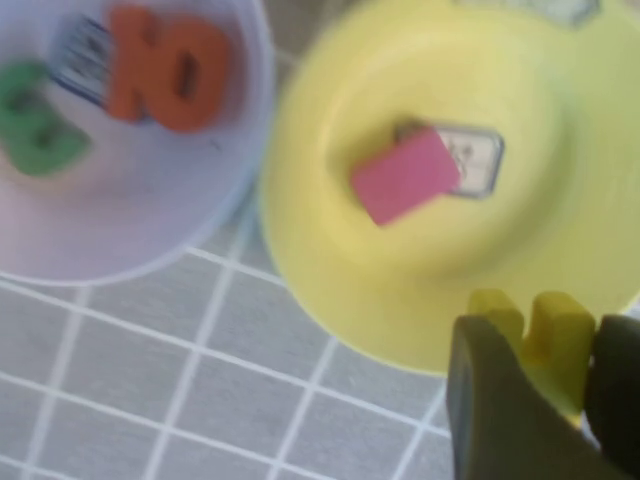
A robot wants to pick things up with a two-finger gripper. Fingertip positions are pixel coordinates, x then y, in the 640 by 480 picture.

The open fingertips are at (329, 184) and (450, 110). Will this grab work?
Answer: No

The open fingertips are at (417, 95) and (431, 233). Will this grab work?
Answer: Yes

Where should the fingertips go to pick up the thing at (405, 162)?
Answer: [[371, 118], [433, 227]]

